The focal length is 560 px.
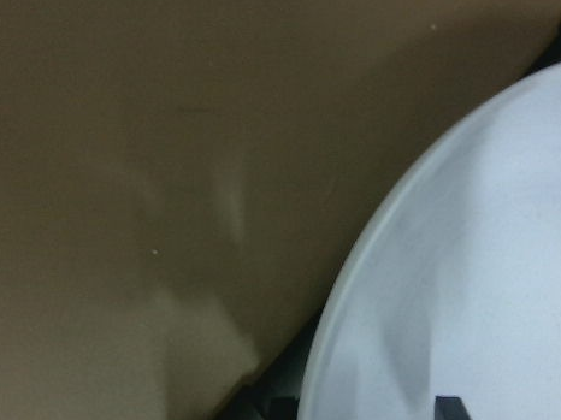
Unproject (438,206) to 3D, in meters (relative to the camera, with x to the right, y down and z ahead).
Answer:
(0.043, -0.001, 0.150)

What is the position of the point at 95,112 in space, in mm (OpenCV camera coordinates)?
(-49, -26, 153)

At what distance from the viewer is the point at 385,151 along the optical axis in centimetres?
18.2

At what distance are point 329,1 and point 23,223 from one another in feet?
0.344

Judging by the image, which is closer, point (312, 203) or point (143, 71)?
point (143, 71)

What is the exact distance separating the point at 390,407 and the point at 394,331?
2.4cm

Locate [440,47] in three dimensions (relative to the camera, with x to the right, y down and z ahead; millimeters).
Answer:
(51, -52, 177)

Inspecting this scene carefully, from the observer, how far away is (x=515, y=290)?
0.172 meters

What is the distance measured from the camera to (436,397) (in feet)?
0.492

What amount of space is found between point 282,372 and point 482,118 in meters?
0.105

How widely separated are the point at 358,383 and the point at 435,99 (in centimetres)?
9.4

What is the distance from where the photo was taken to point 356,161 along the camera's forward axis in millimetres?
180

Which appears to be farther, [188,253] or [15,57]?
[188,253]

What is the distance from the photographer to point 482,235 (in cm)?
16.1

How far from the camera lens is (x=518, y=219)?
6.46 inches

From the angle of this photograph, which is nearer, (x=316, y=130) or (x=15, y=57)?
(x=15, y=57)

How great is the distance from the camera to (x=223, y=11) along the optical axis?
155 millimetres

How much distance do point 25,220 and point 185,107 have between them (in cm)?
5.3

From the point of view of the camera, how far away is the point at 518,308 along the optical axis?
6.87 inches

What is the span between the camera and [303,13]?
0.161m

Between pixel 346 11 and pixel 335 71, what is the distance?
0.056 feet
